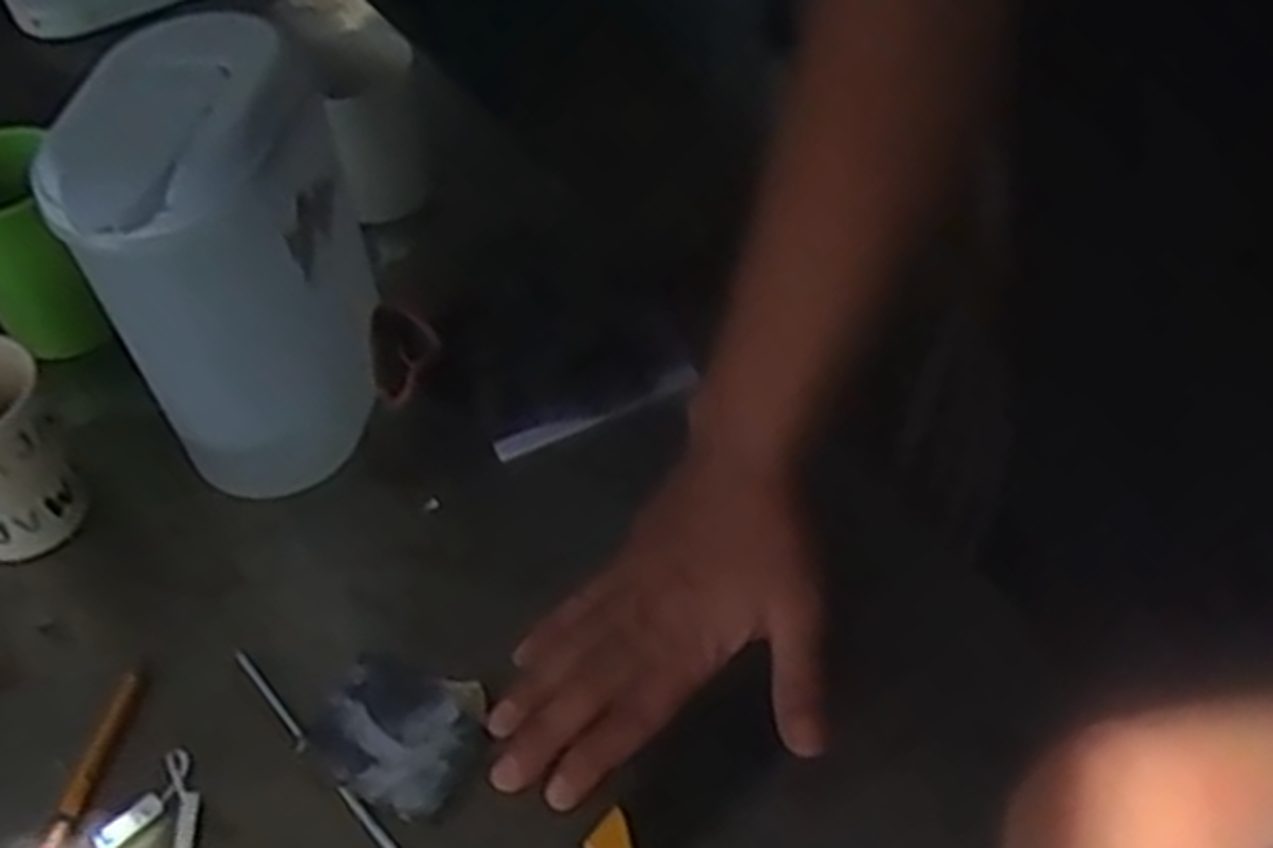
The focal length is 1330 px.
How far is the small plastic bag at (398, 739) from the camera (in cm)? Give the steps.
Edges: (326, 697), (471, 766)
Real size ~ 6.6 cm
Size in pixels = sqrt((471 - 326)**2 + (766 - 697)**2) = 161 px
Distance = focal length * real size / size in pixels = 1330 * 6.6 / 161 = 54.5 cm
